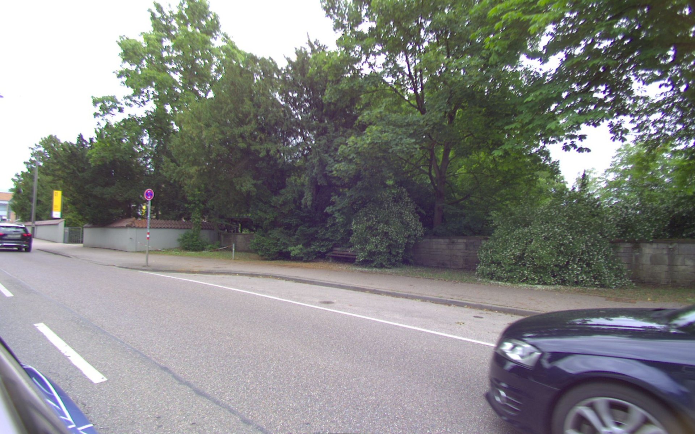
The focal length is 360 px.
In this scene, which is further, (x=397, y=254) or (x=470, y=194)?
(x=470, y=194)

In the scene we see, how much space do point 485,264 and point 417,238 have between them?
3.73 meters

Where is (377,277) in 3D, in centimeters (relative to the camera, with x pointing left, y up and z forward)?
(-116, -200, 1196)

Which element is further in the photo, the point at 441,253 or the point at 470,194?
the point at 470,194

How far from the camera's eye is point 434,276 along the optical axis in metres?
12.1

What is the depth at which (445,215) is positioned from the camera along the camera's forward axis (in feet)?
56.2

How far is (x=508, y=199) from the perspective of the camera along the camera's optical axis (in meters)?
16.1

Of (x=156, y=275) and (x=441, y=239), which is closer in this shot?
(x=156, y=275)

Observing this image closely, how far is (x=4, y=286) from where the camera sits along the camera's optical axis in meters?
8.47

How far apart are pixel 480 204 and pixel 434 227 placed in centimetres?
303

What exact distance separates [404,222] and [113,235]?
64.4 ft

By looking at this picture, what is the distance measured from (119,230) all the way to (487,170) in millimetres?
22082

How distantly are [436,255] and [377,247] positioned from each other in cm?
284

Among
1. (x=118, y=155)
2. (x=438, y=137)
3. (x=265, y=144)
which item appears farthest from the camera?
(x=118, y=155)

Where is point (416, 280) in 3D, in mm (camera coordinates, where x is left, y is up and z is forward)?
(-2354, -1977, 11408)

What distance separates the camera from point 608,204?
12522 millimetres

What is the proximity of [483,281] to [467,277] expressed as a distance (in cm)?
96

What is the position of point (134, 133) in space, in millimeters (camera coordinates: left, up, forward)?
(11577, 4463, 20164)

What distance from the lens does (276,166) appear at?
17756 mm

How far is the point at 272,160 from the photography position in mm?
18824

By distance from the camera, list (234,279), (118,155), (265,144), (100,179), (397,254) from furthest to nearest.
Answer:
(100,179) > (118,155) > (265,144) > (397,254) > (234,279)

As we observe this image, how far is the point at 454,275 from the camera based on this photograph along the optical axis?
12.5m

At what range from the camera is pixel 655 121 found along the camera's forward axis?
1303cm
